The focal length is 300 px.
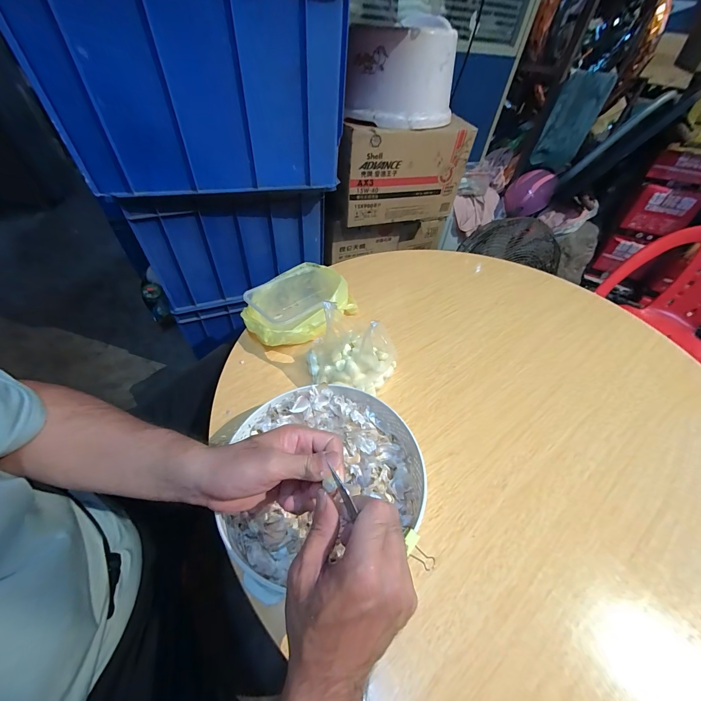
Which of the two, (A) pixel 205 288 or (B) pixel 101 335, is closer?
(A) pixel 205 288

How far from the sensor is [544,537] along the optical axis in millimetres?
364

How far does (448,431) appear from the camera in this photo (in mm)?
456

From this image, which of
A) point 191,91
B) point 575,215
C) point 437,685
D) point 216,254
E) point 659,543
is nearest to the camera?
point 437,685

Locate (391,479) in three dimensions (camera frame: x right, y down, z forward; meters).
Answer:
(0.050, 0.161, 0.370)

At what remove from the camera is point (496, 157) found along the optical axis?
1.483 meters

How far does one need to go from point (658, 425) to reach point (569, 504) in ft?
0.806

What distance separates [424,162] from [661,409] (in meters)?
0.798

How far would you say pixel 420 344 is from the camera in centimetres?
58.2

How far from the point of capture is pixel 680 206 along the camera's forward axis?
117.6 centimetres

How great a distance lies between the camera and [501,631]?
0.992ft

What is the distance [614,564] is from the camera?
34.7cm

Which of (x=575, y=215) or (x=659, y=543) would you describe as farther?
(x=575, y=215)

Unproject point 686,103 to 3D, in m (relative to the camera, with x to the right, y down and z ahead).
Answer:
(1.038, -0.763, 0.919)

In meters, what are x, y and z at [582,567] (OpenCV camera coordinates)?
(0.269, 0.252, 0.345)

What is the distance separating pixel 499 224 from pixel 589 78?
767mm

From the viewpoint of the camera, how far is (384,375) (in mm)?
507

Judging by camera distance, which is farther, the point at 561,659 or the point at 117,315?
the point at 117,315

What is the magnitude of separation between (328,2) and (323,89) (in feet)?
0.390

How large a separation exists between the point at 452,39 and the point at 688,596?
110.6 centimetres

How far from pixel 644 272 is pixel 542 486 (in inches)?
60.45

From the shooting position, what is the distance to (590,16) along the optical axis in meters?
1.106

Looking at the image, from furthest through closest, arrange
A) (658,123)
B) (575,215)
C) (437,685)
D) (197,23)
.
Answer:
(575,215), (658,123), (197,23), (437,685)
